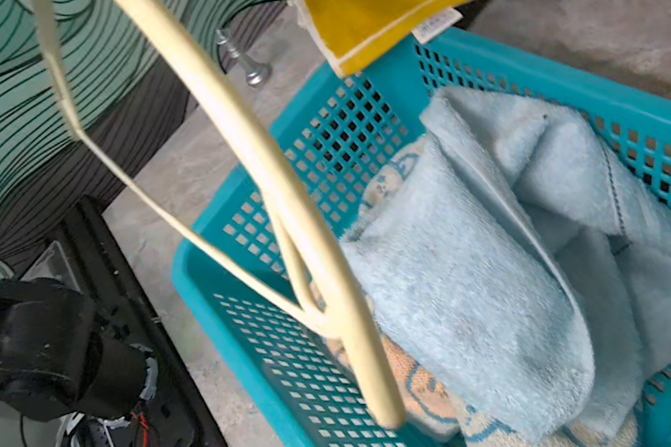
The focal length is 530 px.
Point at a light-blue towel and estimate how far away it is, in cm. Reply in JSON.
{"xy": [537, 278], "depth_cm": 28.4}
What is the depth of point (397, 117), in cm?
47.6
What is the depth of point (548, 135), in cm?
31.7
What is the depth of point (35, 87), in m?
0.615
